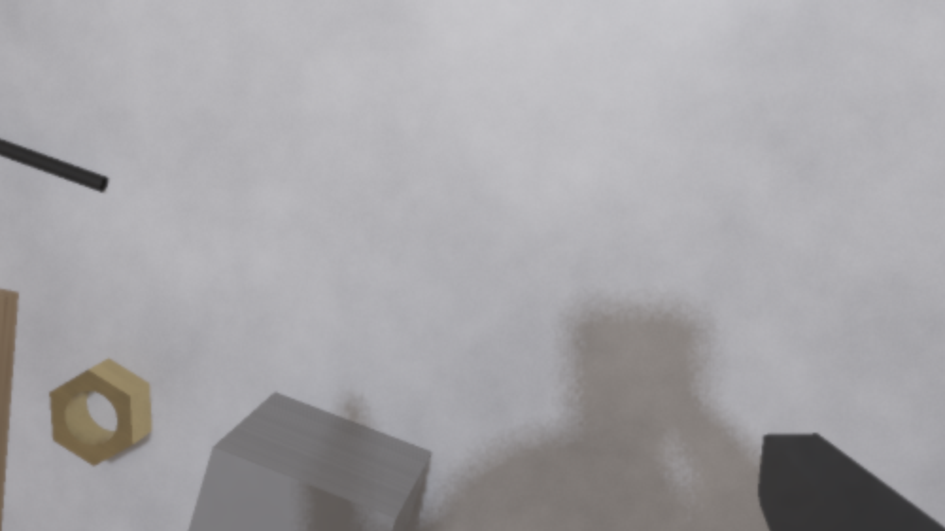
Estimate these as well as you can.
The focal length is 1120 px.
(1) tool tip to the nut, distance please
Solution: 12.8 inches.
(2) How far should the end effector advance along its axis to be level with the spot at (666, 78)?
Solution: 10.3 inches.
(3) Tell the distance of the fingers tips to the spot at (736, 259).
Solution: 11.1 inches.
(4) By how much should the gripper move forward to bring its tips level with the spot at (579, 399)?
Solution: 9.6 inches.
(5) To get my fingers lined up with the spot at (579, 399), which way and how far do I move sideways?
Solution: Right 2.7 inches.
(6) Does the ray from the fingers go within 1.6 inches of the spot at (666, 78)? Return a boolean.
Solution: False
